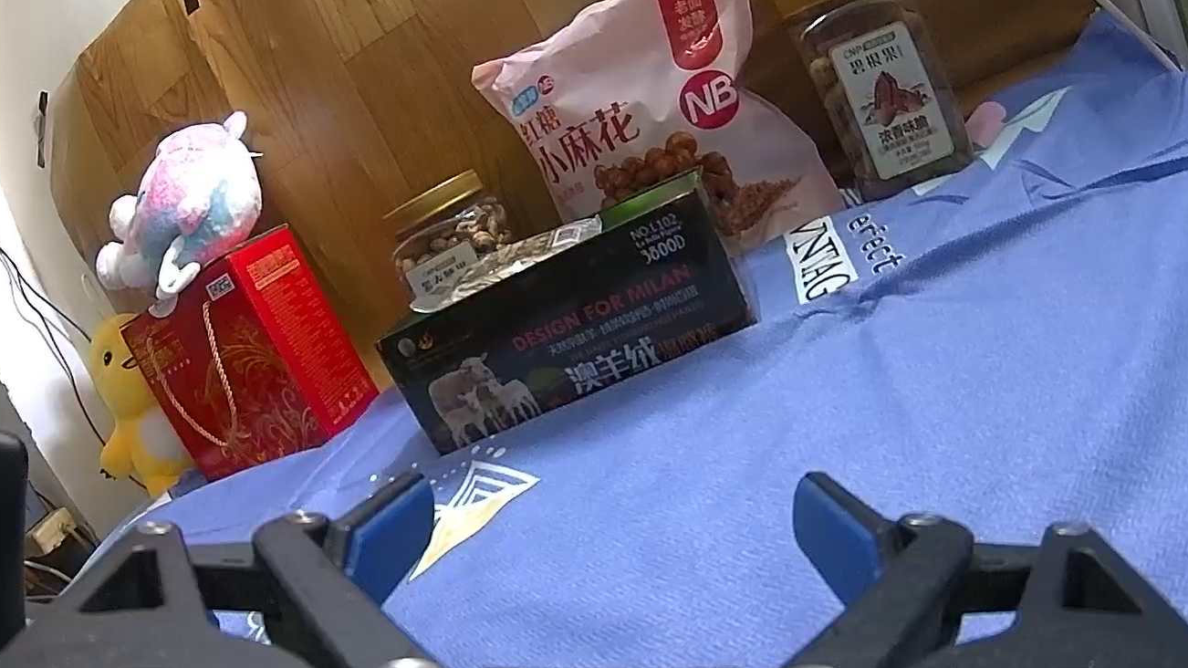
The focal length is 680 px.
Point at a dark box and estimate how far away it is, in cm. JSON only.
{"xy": [630, 298], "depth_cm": 32.2}
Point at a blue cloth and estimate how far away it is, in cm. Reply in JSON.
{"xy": [1112, 327], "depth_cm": 19.5}
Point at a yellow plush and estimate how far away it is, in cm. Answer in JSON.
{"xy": [144, 446], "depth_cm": 56.4}
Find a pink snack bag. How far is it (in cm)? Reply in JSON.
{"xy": [630, 96], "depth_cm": 41.8}
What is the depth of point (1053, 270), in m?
0.242
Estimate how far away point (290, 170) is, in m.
0.561
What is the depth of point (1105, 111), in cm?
33.3
